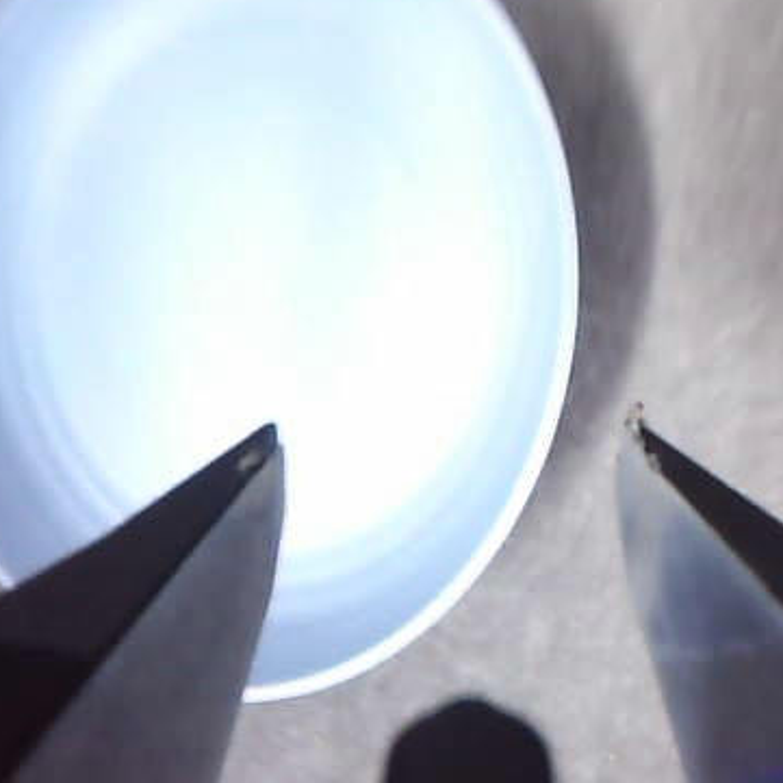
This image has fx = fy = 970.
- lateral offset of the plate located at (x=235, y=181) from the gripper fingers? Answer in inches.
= left: 2.3
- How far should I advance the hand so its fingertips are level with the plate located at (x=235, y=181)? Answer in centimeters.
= 14.8
